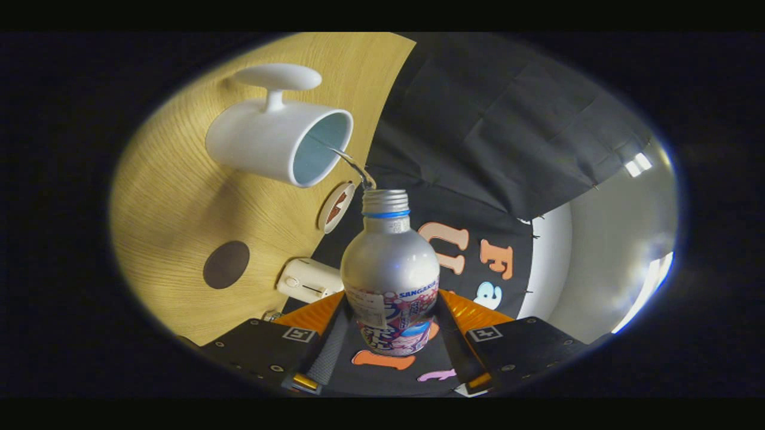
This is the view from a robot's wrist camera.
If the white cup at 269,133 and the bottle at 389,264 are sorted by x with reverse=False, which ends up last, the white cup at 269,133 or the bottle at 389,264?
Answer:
The bottle
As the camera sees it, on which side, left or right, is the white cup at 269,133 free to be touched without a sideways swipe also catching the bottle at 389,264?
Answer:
Left
